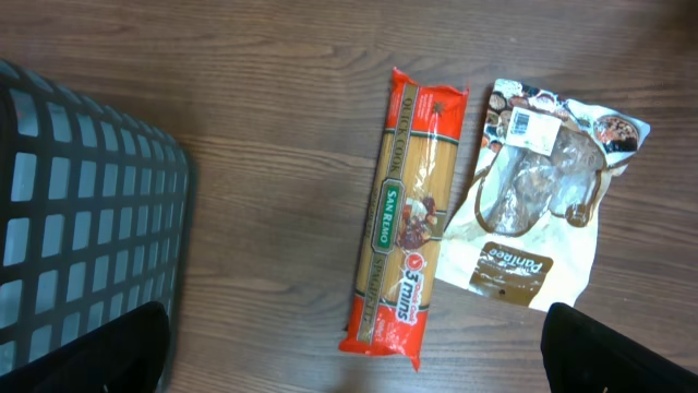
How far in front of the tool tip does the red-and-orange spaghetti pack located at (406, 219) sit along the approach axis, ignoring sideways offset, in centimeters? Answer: 25.2 centimeters in the pointing direction.
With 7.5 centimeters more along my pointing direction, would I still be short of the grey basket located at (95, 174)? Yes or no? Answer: yes
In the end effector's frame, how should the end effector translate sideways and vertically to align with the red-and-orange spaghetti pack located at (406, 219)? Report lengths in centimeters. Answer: Move 5.8 centimeters to the right and 11.2 centimeters down.
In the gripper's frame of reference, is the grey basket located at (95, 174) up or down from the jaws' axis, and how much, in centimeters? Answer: The gripper's vertical error to the grey basket located at (95, 174), expressed in its own frame, is 2.1 centimeters down.
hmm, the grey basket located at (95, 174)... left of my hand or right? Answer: left
